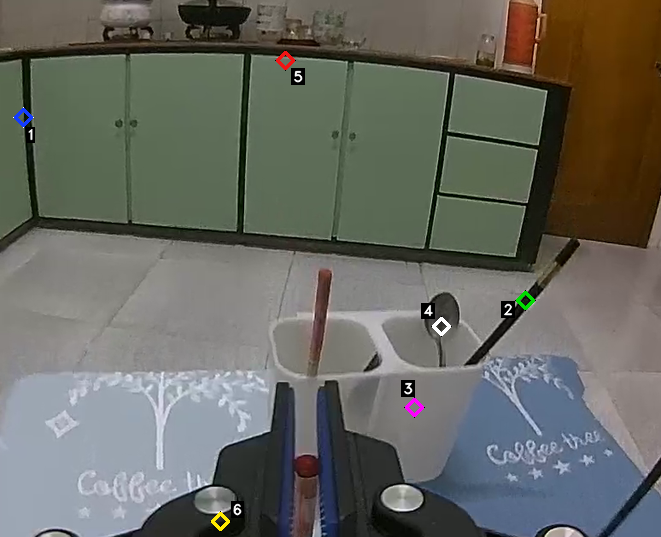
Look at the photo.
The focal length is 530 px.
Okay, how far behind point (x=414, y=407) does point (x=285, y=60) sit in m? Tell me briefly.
Around 1.40 metres, I think.

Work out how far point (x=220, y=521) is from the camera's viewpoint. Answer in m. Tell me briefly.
Looks like 0.07 metres.

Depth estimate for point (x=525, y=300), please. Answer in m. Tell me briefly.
It's roughly 0.35 metres from the lens.

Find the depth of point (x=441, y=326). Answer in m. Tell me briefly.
0.40 metres or so.

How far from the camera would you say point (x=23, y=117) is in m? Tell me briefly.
Estimated at 1.84 metres.

